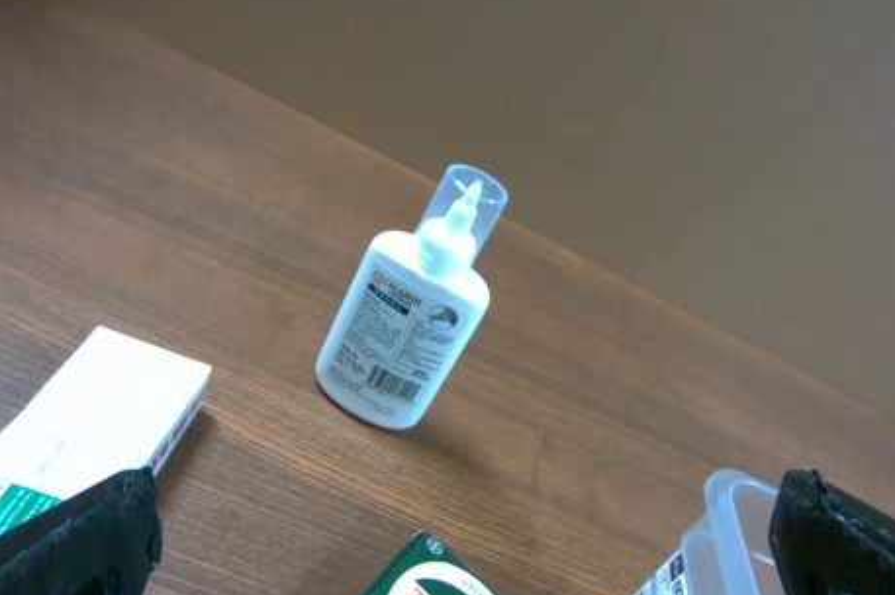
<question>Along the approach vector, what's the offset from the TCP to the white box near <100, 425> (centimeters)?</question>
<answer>11.5</answer>
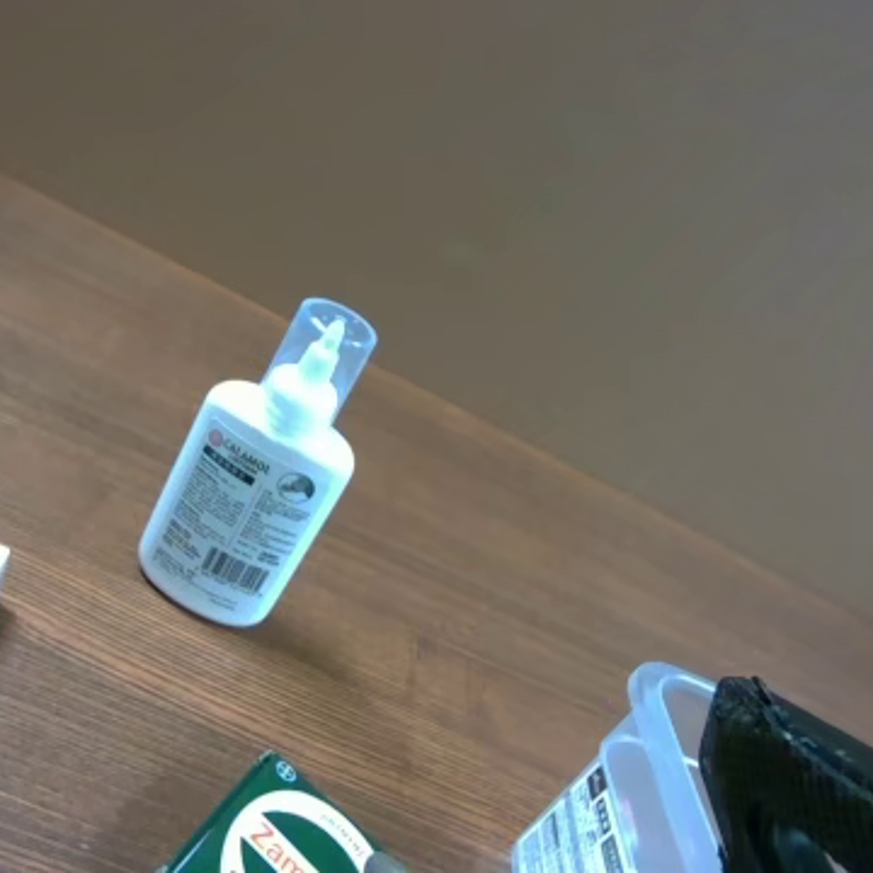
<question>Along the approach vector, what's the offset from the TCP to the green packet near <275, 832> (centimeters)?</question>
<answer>9.0</answer>
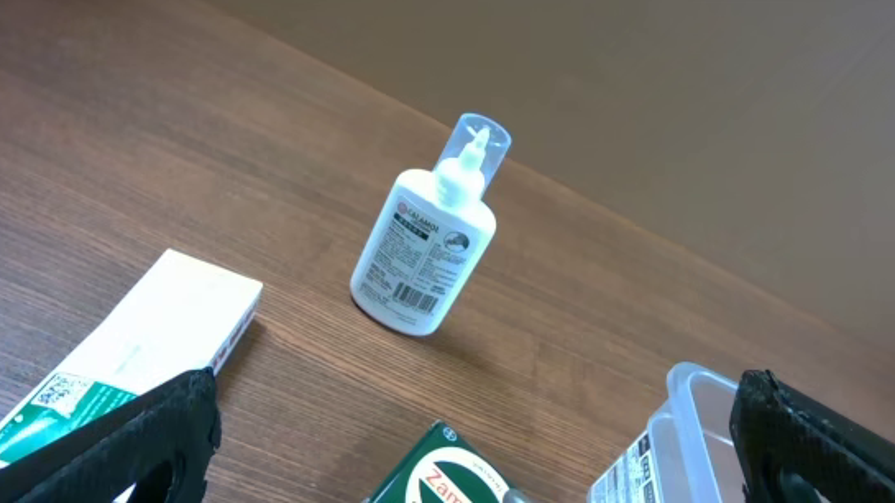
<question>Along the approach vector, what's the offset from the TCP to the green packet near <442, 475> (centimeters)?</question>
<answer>9.0</answer>
